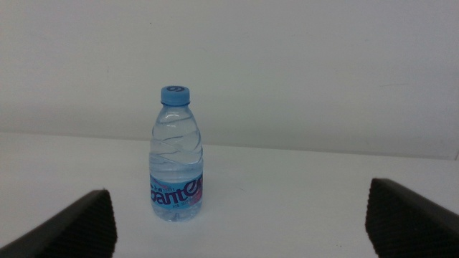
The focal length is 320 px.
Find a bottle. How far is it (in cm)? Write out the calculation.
Pixel: (176, 146)
Edge pixels: (176, 86), (176, 221)
Apparent size = 221 - 86 = 135 px
Physical size ≈ 16.4 cm
Distance from the camera = focal length * physical size / apparent size = 320 * 16.4 / 135 = 38.9 cm
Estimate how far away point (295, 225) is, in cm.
41.9
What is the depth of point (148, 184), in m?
0.476
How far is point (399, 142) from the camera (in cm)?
65.3
